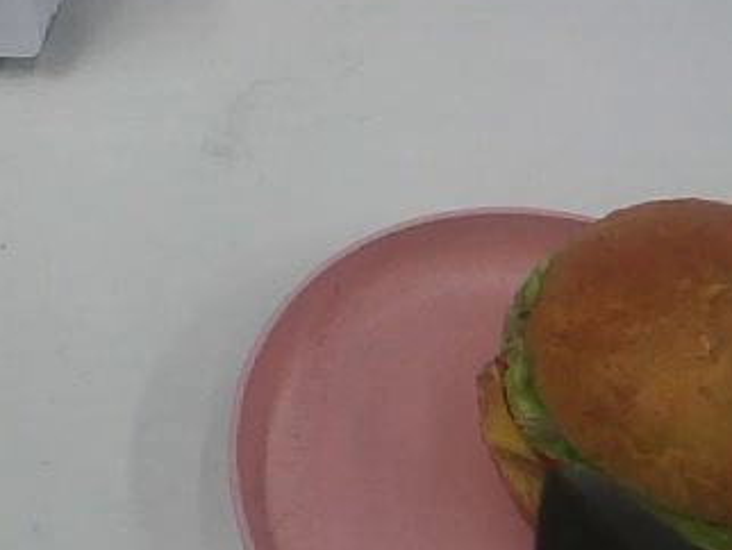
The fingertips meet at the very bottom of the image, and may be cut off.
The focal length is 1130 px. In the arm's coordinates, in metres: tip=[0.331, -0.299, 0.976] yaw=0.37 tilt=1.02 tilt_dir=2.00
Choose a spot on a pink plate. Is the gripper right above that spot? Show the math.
Pink plate: at (387, 539)
Spot straight below the gripper: below the picture
Gap right in the picture ~ 0.039 m
Gap up in the picture ~ 0.102 m
Picture right, in the arm's axes = (cos(yaw), sin(yaw)) = (cos(0.37), sin(0.37)) = (0.932, 0.362)
Picture up, in the arm's axes = (-sin(yaw), cos(yaw)) = (-0.362, 0.932)
Move = gap right * picture right + gap up * picture up = 0.039 * (0.932, 0.362) + 0.102 * (-0.362, 0.932) = (-0.001, 0.109) m
Goal = tip + move = (0.331, -0.299) + (-0.001, 0.109) = (0.330, -0.190) m
Length of the move = sqrt((-0.001)**2 + 0.109**2) = 0.109 m
Lined up (within 0.02 m)? 0.109 >= 0.02, so no
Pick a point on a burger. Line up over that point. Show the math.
Burger: at (701, 357)
Spot straight below the gripper: below the picture
Gap right in the picture ~ 0.114 m
Gap up in the picture ~ 0.105 m
Picture right, in the arm's axes = (cos(yaw), sin(yaw)) = (cos(0.37), sin(0.37)) = (0.932, 0.362)
Picture up, in the arm's axes = (-sin(yaw), cos(yaw)) = (-0.362, 0.932)
Move = gap right * picture right + gap up * picture up = 0.114 * (0.932, 0.362) + 0.105 * (-0.362, 0.932) = (0.068, 0.139) m
Goal = tip + move = (0.331, -0.299) + (0.068, 0.139) = (0.399, -0.160) m
Length of the move = sqrt(0.068**2 + 0.139**2) = 0.155 m
Lined up before the move (within 0.02 m)? 0.155 >= 0.02, so no
